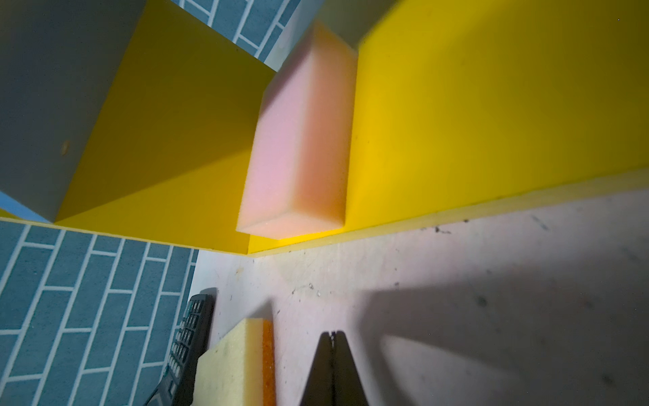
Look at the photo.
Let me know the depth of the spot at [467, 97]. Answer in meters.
0.076 meters

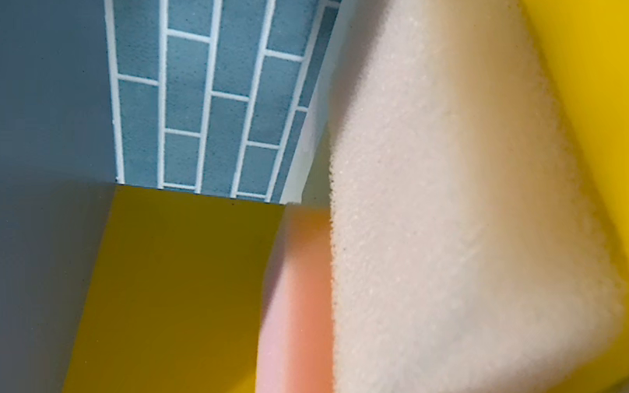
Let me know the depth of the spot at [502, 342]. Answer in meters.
0.075 meters

